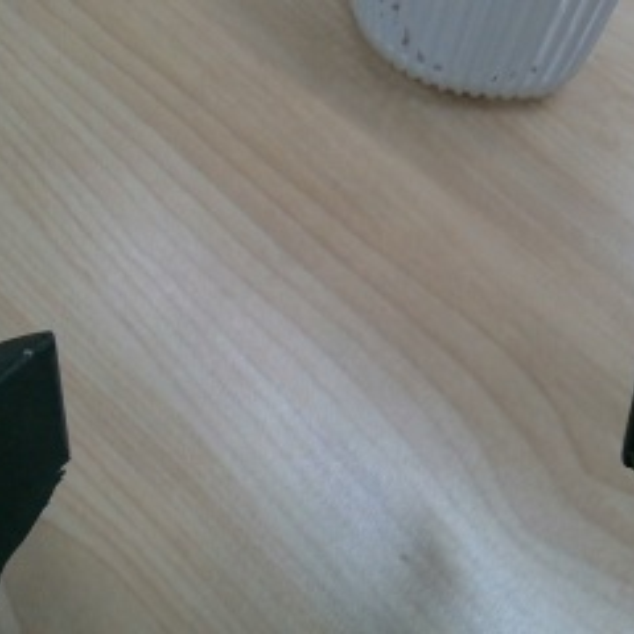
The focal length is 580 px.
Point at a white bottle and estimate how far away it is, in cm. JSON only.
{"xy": [482, 46], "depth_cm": 20.1}
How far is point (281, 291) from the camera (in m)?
0.179
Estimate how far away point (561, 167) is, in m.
0.210
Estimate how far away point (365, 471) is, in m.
0.152
